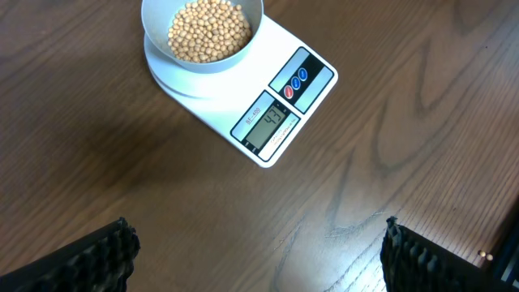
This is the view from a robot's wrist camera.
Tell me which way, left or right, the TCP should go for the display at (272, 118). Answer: right
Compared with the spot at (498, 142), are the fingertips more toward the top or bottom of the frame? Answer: bottom
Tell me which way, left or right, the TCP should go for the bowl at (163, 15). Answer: left
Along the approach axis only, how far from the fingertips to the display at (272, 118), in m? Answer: 0.221 metres
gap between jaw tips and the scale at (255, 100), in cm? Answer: 23.0 centimetres
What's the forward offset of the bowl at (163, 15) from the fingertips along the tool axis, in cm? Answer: 24.6 centimetres
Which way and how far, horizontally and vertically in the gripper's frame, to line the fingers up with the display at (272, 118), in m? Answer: right: 0.013 metres / down: 0.034 metres
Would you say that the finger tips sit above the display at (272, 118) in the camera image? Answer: no
